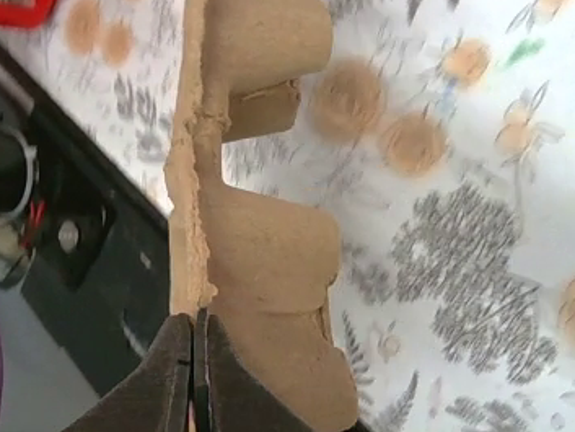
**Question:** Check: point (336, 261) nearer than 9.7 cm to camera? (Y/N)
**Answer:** N

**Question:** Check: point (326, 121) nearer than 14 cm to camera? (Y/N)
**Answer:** N

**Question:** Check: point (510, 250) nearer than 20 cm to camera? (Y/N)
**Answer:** N

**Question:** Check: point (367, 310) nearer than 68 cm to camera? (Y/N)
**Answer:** Y

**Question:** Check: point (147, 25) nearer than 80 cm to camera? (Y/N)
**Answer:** Y

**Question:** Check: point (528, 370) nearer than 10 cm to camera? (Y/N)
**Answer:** N

